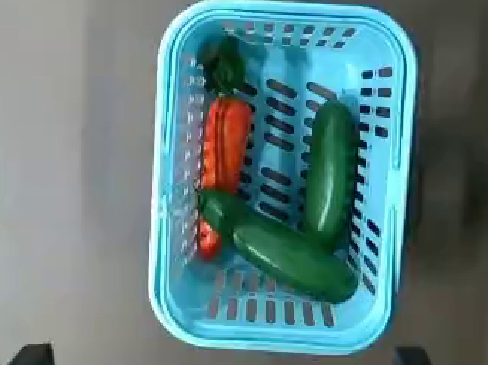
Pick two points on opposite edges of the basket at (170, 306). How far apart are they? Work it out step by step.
True span ≈ 27.2 cm
Opposite edges: (271, 350), (293, 2)
Apparent span = sqrt((293 - 271)^2 + (350 - 2)^2) = 349 px
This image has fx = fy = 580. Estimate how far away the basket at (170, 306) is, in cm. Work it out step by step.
Distance from the camera = focal length * true span / apparent span = 580 * 27.2 / 349 = 45.2 cm
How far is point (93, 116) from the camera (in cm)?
60.0
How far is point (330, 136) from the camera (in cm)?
56.2
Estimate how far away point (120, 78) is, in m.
0.596
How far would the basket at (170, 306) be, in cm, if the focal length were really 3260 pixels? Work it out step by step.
Distance from the camera = focal length * true span / apparent span = 3260 * 27.2 / 349 = 254.1 cm
